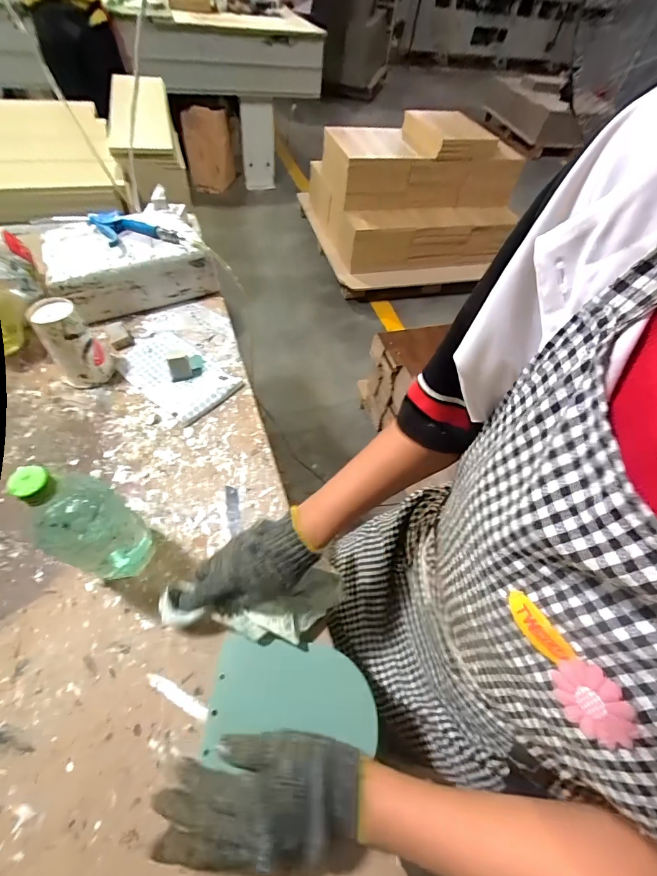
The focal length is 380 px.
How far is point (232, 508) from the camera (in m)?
0.526
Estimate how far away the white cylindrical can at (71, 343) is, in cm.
61.3
